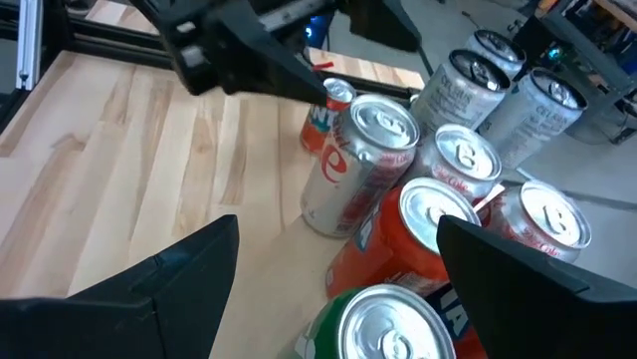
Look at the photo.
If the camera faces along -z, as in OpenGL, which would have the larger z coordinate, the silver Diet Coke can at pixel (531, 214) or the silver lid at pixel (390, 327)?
The silver lid.
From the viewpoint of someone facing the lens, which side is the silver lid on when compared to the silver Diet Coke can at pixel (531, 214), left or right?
Right.
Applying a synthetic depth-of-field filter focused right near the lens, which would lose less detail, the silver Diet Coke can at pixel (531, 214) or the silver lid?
The silver lid.
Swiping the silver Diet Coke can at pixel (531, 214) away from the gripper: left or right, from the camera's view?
Right.
